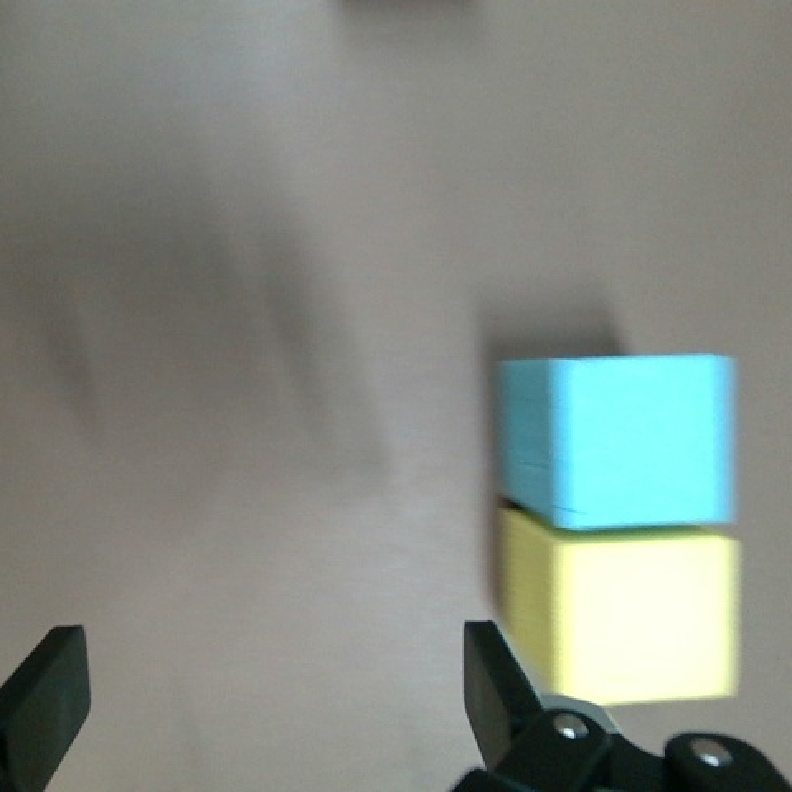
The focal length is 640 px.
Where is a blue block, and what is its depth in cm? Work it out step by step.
Position in the image: (609, 441)
Endpoints: (617, 357), (617, 527)
Size in the image = 527 - 357 = 170 px
True size ≈ 5.9 cm
Distance = focal length * true size / size in the image = 640 * 5.9 / 170 = 22.2 cm
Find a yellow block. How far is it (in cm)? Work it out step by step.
Position in the image: (624, 617)
Endpoints: (617, 704), (620, 530)
Size in the image = sqrt((620 - 617)^2 + (704 - 530)^2) = 174 px
True size ≈ 6.2 cm
Distance = focal length * true size / size in the image = 640 * 6.2 / 174 = 22.8 cm
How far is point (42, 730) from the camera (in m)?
0.124
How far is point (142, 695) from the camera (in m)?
0.276
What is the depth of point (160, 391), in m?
0.268
